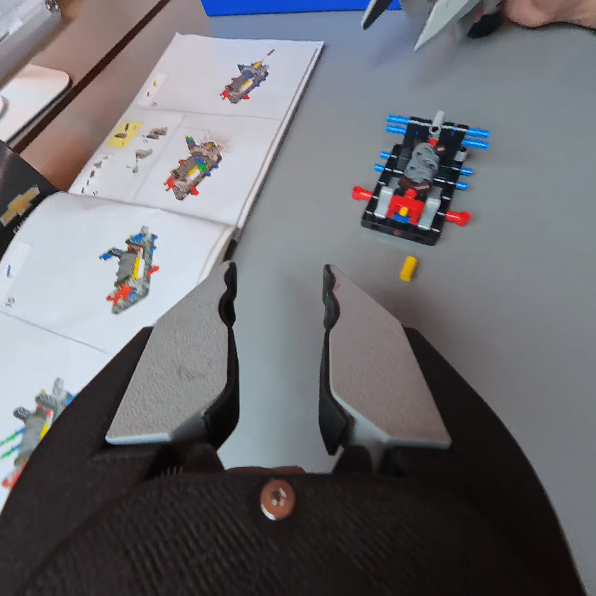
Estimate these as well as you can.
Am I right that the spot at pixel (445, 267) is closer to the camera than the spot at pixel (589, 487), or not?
No

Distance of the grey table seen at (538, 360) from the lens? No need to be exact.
19cm

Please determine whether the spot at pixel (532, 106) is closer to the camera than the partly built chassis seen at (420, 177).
No

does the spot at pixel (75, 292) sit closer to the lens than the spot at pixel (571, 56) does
Yes

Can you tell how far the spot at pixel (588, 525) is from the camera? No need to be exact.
16cm

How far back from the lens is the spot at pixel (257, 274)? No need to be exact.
23cm

